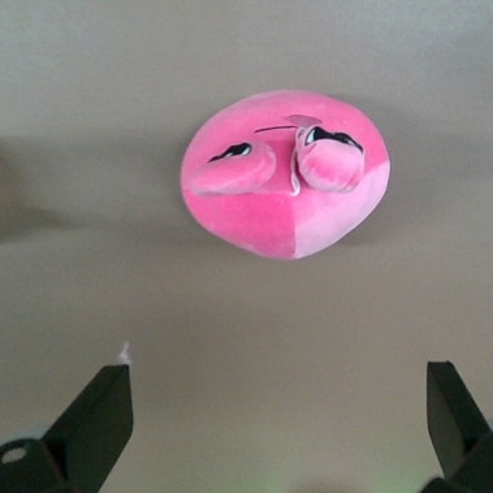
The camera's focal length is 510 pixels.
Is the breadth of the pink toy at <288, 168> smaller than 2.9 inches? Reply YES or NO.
NO
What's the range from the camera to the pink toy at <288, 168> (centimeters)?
37
